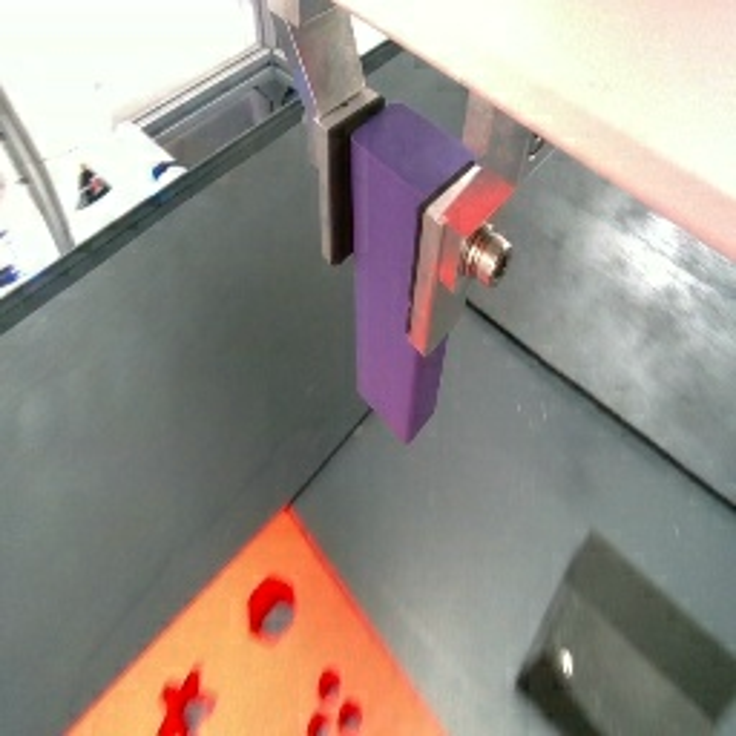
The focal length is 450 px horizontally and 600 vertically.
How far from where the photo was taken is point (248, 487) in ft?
1.26

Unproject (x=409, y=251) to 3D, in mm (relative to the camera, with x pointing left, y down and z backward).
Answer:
(-15, -27, -136)

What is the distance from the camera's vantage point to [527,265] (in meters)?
0.48

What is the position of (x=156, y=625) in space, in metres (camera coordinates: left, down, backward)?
(0.154, 0.145, -0.339)

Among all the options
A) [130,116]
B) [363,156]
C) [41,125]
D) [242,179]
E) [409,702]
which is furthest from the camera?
[130,116]

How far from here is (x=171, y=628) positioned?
31.2cm

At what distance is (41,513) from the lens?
302 mm

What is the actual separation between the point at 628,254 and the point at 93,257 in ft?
1.55

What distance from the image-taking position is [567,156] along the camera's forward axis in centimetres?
46.5

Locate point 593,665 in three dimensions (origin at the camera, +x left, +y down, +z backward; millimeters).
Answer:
(-179, 168, -340)

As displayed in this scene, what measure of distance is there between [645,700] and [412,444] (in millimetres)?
233

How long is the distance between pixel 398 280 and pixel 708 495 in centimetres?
42.0

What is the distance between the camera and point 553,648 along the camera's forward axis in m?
0.34

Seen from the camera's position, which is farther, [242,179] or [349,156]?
[242,179]

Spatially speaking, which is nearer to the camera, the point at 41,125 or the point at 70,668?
the point at 70,668

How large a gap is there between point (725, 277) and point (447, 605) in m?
0.33

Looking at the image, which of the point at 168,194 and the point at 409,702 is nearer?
the point at 409,702

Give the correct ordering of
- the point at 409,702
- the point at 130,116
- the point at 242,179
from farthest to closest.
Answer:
the point at 130,116
the point at 242,179
the point at 409,702

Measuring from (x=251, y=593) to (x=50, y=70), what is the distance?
15.11 inches

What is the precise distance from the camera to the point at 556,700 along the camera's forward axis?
30.2cm

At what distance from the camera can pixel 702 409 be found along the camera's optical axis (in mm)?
407

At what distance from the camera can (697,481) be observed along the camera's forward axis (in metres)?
0.42

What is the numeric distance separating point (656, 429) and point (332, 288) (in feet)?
1.06
